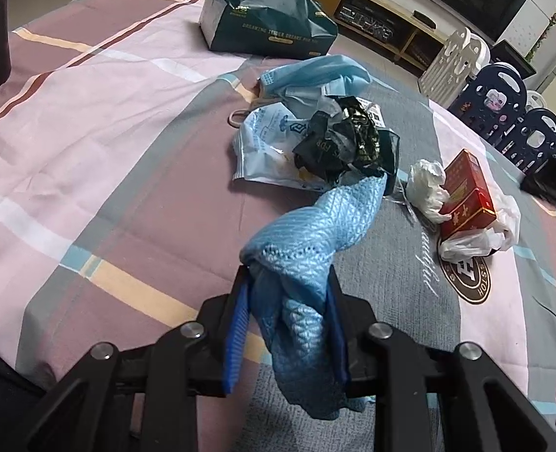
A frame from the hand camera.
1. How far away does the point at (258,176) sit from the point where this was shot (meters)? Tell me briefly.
The depth of the point at (258,176) is 0.200 m.
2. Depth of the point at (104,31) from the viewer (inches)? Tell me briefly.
The distance between the lens and the point at (104,31) is 10.0 in.
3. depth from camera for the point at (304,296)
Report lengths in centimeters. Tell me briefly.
The distance from the camera to the point at (304,296) is 9.8 cm.
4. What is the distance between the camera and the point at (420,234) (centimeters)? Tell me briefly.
The point at (420,234) sits 24.8 cm from the camera.
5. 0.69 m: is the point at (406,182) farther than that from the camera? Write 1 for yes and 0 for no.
0
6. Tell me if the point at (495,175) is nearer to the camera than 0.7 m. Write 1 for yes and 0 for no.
1
